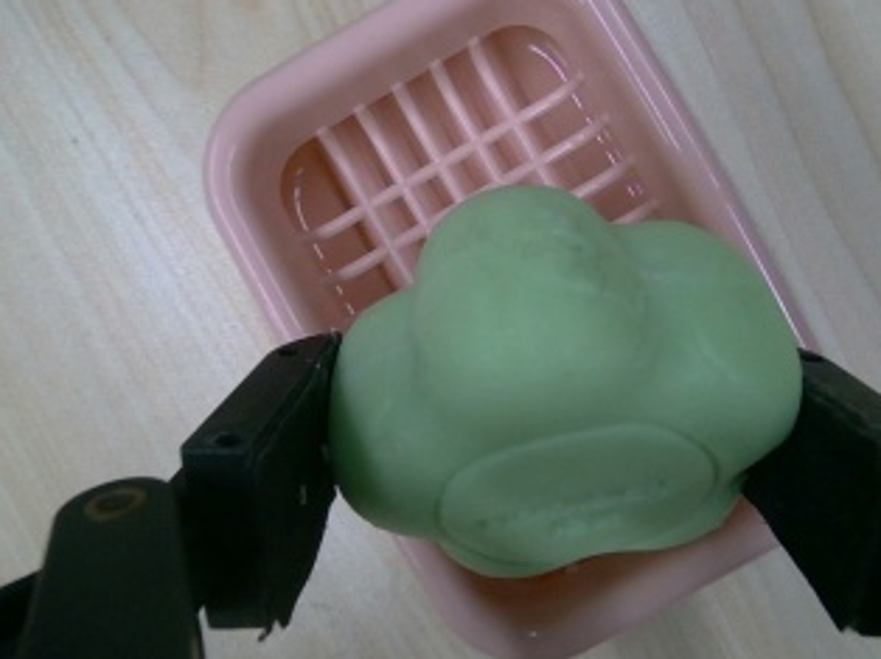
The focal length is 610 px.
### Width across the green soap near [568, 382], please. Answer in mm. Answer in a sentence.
The real width of the green soap near [568, 382] is roughly 56 mm.

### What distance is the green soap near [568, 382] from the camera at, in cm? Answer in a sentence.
The camera is separated from the green soap near [568, 382] by 6.4 cm.

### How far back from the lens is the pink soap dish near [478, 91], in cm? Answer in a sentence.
Along the camera's viewing axis, the pink soap dish near [478, 91] is 12.6 cm out.

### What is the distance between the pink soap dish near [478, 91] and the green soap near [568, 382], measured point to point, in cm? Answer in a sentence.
In the real scene, the pink soap dish near [478, 91] and the green soap near [568, 382] are separated by 8.3 cm, point to point.

